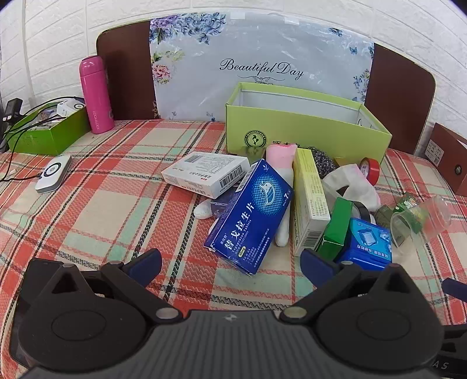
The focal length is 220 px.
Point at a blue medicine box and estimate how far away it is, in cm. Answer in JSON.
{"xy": [251, 216], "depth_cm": 21.0}
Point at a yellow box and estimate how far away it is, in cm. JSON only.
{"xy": [309, 198], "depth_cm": 20.0}
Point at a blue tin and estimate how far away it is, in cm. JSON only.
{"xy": [368, 242], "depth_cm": 17.5}
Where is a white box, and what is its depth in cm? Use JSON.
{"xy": [207, 172], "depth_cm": 25.7}
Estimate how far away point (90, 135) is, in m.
0.445
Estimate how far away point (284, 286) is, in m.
0.201
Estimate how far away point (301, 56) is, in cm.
35.8
